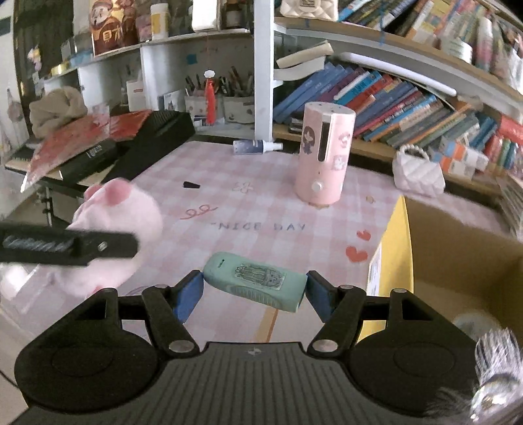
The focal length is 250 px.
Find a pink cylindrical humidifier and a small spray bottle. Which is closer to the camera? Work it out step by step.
Pink cylindrical humidifier: at (322, 154), depth ≈ 35.0 cm
Small spray bottle: at (255, 146), depth ≈ 55.5 cm
Depths: 35.0 < 55.5
Answer: pink cylindrical humidifier
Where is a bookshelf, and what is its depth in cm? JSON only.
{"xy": [409, 98], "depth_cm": 45.9}
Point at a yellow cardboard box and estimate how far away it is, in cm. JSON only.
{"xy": [458, 248], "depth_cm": 22.3}
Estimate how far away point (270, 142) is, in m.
0.56
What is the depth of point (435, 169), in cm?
43.3
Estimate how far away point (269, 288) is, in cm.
12.2
